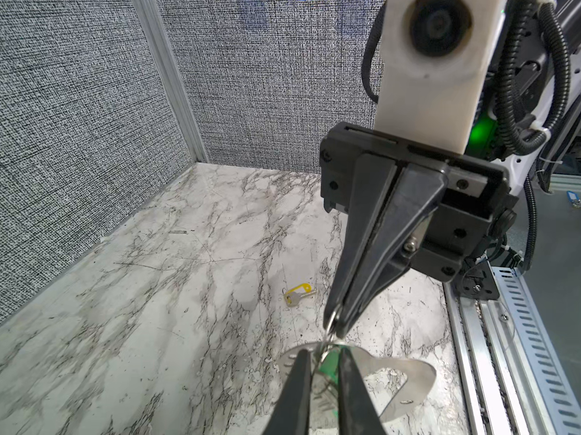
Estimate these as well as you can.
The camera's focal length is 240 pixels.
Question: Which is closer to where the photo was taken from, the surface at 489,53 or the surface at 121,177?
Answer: surface at 489,53

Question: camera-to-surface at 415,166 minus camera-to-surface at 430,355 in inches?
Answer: -8.1

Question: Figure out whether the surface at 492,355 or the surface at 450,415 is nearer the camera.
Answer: surface at 450,415

